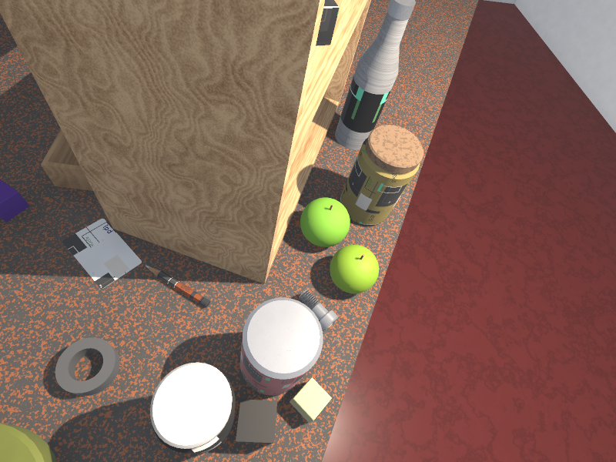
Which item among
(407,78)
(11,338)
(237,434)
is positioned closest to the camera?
(237,434)

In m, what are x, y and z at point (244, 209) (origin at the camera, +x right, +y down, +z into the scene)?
(-0.060, -0.020, 0.343)

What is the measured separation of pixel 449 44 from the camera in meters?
0.865

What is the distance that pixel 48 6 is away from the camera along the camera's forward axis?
225 millimetres

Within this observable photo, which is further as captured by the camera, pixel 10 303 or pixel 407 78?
pixel 407 78

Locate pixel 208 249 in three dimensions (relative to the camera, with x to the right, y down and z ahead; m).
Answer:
(-0.119, 0.022, 0.435)

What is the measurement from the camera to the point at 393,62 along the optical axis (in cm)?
49.7

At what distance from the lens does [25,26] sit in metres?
0.244

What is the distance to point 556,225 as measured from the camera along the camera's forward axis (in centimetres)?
189.7

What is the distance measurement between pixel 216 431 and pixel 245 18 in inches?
10.71

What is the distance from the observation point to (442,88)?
2.507 ft

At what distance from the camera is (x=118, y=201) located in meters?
0.406

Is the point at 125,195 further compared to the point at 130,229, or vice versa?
the point at 130,229

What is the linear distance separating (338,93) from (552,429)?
147.2 cm

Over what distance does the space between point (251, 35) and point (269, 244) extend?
219 millimetres

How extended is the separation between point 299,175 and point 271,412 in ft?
1.079

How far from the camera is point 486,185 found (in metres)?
1.959

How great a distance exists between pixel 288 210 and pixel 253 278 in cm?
11.2

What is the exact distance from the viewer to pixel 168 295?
0.439m

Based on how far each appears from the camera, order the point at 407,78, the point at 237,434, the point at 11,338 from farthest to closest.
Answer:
the point at 407,78 → the point at 11,338 → the point at 237,434

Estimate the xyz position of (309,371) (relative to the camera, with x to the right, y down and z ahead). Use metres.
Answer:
(0.002, 0.163, 0.422)

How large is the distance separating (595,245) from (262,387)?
2146mm
